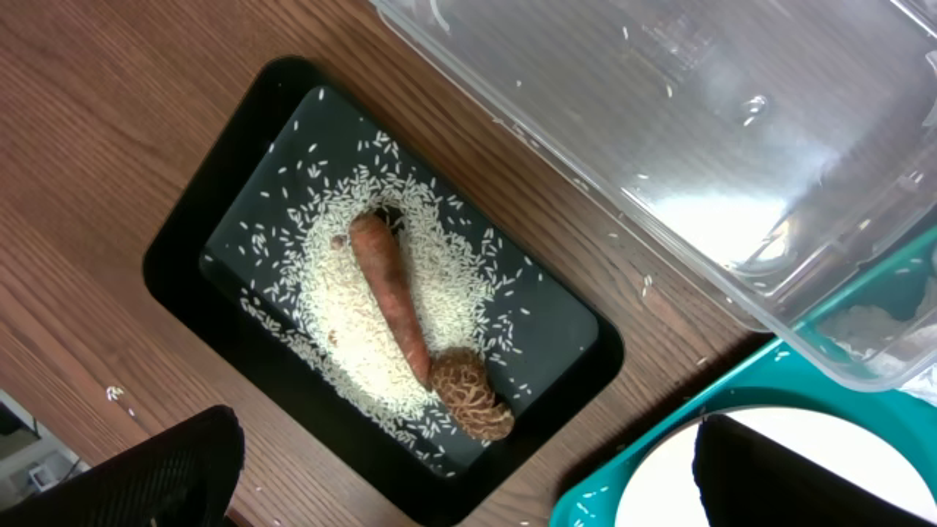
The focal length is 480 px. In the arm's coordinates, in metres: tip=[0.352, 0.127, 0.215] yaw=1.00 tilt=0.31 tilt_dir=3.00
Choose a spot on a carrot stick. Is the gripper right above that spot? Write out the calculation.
Carrot stick: at (390, 286)
Spot straight below the gripper: (513, 260)
Gap right in the picture ~ -0.076 m
Gap up in the picture ~ -0.015 m
Picture right, in the arm's axes = (cos(yaw), sin(yaw)) = (cos(1.00), sin(1.00)) = (0.540, 0.841)
Picture up, in the arm's axes = (-sin(yaw), cos(yaw)) = (-0.841, 0.540)
Move = gap right * picture right + gap up * picture up = -0.076 * (0.540, 0.841) + (-0.015) * (-0.841, 0.540) = (-0.028, -0.072) m
New position = tip + move = (0.352, 0.127) + (-0.028, -0.072) = (0.324, 0.055) m
Distance to move = sqrt((-0.028)**2 + (-0.072)**2) = 0.077 m
Lined up (within 0.02 m)? 0.077 >= 0.02, so no
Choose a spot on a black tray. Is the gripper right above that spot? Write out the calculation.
Black tray: at (198, 240)
Spot straight below the gripper: (513, 260)
Gap right in the picture ~ -0.218 m
Gap up in the picture ~ 0.008 m
Picture right, in the arm's axes = (cos(yaw), sin(yaw)) = (cos(1.00), sin(1.00)) = (0.540, 0.841)
Picture up, in the arm's axes = (-sin(yaw), cos(yaw)) = (-0.841, 0.540)
Move = gap right * picture right + gap up * picture up = -0.218 * (0.540, 0.841) + 0.008 * (-0.841, 0.540) = (-0.124, -0.179) m
New position = tip + move = (0.352, 0.127) + (-0.124, -0.179) = (0.228, -0.052) m
Distance to move = sqrt((-0.124)**2 + (-0.179)**2) = 0.218 m
Lined up (within 0.02 m)? 0.218 >= 0.02, so no
